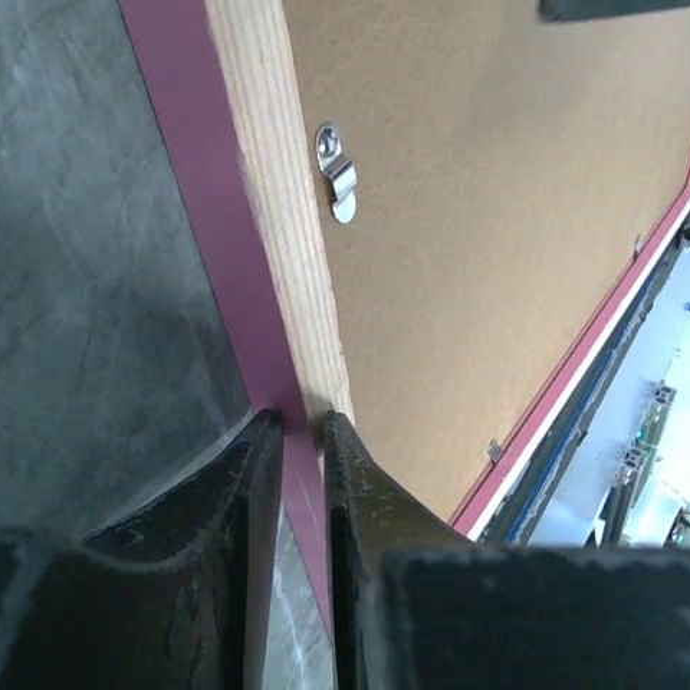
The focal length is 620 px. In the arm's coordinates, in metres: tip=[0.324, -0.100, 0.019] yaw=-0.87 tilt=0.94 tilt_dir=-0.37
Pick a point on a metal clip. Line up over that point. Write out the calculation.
Metal clip: pixel (338, 168)
Spot straight below the gripper: (266, 404)
Offset right in the image ≈ 0.019 m
Offset up in the image ≈ 0.056 m
Image right, in the arm's axes = (cos(yaw), sin(yaw)) = (cos(-0.87), sin(-0.87)) = (0.645, -0.764)
Image up, in the arm's axes = (-sin(yaw), cos(yaw)) = (0.764, 0.645)
Move = offset right * image right + offset up * image up = 0.019 * (0.645, -0.764) + 0.056 * (0.764, 0.645) = (0.055, 0.022) m
New position = tip + move = (0.324, -0.100) + (0.055, 0.022) = (0.379, -0.078) m
Length of the move = sqrt(0.055^2 + 0.022^2) = 0.059 m
Lined up before the move (within 0.02 m)? 0.059 >= 0.02, so no
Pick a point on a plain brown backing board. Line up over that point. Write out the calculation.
Plain brown backing board: pixel (516, 121)
Spot straight below the gripper: (266, 404)
Offset right in the image ≈ 0.114 m
Offset up in the image ≈ 0.057 m
Image right, in the arm's axes = (cos(yaw), sin(yaw)) = (cos(-0.87), sin(-0.87)) = (0.645, -0.764)
Image up, in the arm's axes = (-sin(yaw), cos(yaw)) = (0.764, 0.645)
Move = offset right * image right + offset up * image up = 0.114 * (0.645, -0.764) + 0.057 * (0.764, 0.645) = (0.117, -0.050) m
New position = tip + move = (0.324, -0.100) + (0.117, -0.050) = (0.441, -0.150) m
Length of the move = sqrt(0.117^2 + (-0.050)^2) = 0.127 m
Lined up before the move (within 0.02 m)? 0.127 >= 0.02, so no
